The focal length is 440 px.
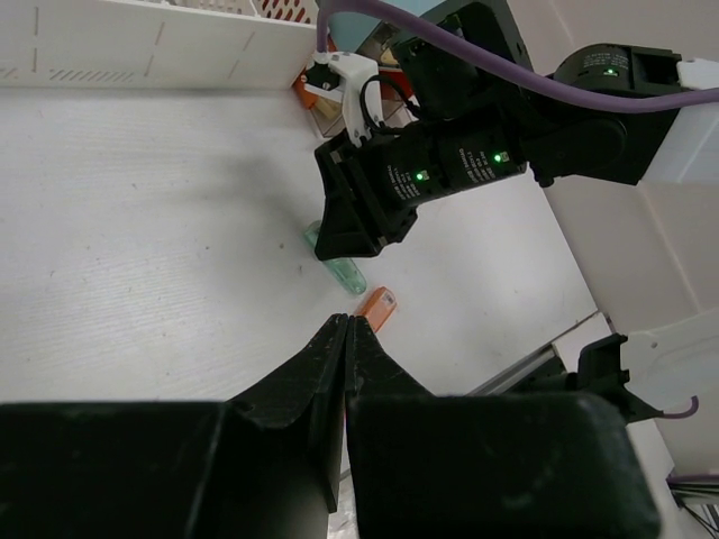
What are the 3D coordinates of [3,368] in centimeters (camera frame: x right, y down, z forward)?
(-21.5, 5.6, 26.1)

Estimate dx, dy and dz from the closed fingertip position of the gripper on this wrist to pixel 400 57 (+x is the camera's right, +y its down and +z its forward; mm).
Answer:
(29, -149, 117)

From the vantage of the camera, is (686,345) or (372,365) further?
(686,345)

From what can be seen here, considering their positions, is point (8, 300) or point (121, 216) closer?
point (8, 300)

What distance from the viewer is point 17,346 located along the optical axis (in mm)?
268

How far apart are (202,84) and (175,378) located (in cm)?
27.2

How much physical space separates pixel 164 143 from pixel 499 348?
1.442 ft

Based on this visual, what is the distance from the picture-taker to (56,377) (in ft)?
0.90

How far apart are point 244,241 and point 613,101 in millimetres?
292

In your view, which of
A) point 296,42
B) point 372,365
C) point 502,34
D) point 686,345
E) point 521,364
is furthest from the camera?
point 521,364

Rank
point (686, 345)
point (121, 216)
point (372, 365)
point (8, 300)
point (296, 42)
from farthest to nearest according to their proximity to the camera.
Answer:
point (296, 42) > point (686, 345) > point (121, 216) > point (8, 300) > point (372, 365)

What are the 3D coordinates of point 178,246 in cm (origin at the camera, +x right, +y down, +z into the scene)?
(-14.8, -2.4, 35.1)

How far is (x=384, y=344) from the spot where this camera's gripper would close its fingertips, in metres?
0.30

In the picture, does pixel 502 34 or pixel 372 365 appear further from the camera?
pixel 502 34

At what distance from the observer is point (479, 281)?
579mm

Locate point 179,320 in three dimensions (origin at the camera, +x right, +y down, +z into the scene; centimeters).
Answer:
(-13.9, 3.4, 33.2)

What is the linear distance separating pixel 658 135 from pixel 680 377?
9.63 inches

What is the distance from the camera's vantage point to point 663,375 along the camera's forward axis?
1.289ft

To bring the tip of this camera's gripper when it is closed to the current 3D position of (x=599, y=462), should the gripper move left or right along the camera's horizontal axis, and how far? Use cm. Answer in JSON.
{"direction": "right", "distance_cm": 2.2}

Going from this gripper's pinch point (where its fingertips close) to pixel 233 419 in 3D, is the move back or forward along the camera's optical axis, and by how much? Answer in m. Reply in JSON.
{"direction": "back", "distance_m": 0.114}

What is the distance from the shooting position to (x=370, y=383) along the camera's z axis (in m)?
0.09

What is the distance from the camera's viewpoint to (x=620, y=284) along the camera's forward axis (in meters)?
0.74

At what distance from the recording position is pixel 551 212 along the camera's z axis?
77.8 cm

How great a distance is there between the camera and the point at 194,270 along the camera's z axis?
353 millimetres

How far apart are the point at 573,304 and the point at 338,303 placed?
18.35 inches

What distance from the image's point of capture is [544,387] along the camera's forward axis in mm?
530

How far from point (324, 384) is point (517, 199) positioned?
700 millimetres
